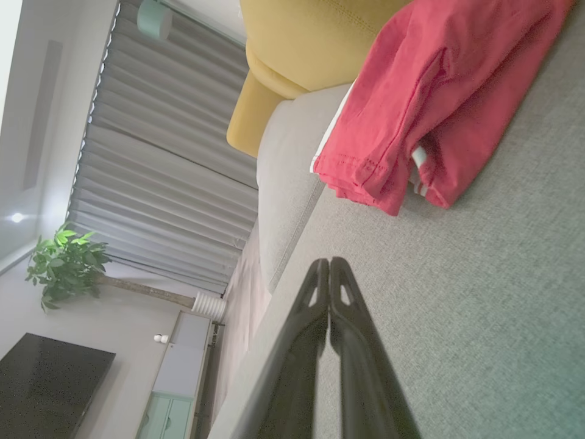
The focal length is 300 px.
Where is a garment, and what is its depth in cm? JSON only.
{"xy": [430, 97], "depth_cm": 17.3}
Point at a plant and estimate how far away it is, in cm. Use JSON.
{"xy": [64, 262], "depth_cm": 300.1}
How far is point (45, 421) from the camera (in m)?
1.983
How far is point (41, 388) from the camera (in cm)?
215.9
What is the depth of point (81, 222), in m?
3.579
